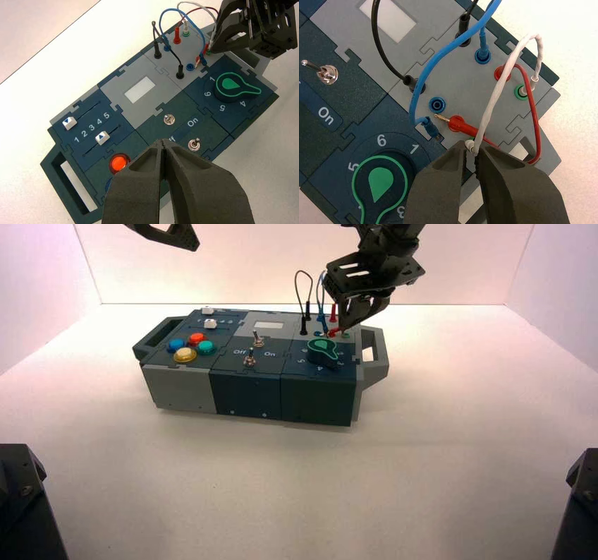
Q1. Between the surface at (553, 130) and the surface at (359, 172), which is nearer the lens?
A1. the surface at (359, 172)

Q2. Based on this photo, what's the distance between the surface at (596, 183) and the surface at (553, 130)?
A2. approx. 0.083 m

Q3. From where this photo was taken, how far away is the surface at (365, 213)?
A3. approx. 0.147 m

Q4. What distance separates the surface at (549, 82) from the camera?
A4. approx. 0.163 m

Q5. Could you figure out which of the surface at (596, 183) and the surface at (541, 181) is farther away?
A5. the surface at (596, 183)

Q6. The surface at (417, 39) — depth?
A6. approx. 0.174 m

